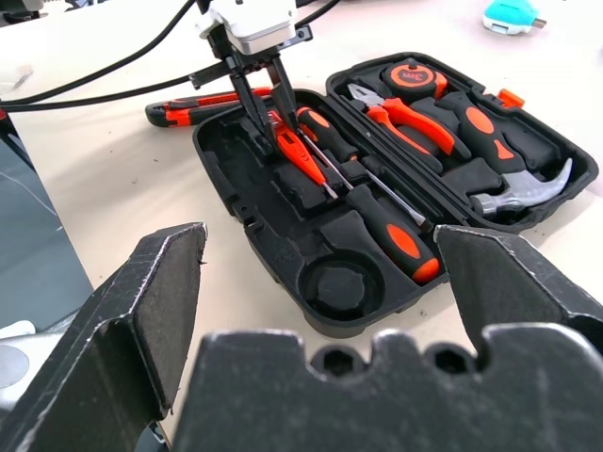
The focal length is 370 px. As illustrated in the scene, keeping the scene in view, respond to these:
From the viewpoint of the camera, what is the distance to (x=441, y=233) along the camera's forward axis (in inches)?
3.99

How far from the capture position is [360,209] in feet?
0.939

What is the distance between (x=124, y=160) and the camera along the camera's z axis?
1.178ft

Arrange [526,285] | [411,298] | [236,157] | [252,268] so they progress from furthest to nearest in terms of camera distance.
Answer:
[236,157]
[252,268]
[411,298]
[526,285]

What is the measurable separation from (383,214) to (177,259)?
223 mm

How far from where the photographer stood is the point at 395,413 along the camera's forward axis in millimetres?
41

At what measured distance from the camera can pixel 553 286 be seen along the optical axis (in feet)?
0.203

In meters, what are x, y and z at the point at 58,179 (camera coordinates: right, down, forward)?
(-0.221, -0.040, 0.344)

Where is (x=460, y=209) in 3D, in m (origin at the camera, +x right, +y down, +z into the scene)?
(0.121, -0.010, 0.282)

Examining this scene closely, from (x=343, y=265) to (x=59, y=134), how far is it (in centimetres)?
32.7

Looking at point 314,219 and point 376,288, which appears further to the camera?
point 314,219

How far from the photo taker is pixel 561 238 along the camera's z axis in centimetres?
29.7

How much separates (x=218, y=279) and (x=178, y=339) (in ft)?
0.670

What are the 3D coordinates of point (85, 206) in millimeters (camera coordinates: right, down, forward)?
(-184, -14, 322)

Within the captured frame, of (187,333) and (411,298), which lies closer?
(187,333)

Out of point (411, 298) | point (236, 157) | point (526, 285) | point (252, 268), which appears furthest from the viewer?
point (236, 157)

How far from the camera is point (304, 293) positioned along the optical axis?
9.73 inches

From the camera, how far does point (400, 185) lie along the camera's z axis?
306mm

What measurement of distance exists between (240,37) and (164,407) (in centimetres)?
23.1

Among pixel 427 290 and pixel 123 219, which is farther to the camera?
pixel 123 219

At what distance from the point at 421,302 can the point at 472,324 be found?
18.7 centimetres

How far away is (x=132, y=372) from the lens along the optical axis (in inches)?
2.43

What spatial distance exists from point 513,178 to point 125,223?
32.0 centimetres
